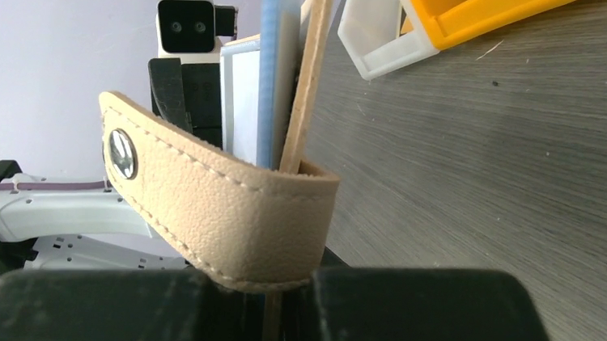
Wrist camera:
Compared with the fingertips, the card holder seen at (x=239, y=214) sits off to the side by 0.4 cm left.
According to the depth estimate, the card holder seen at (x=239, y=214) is 6.4 cm from the camera.
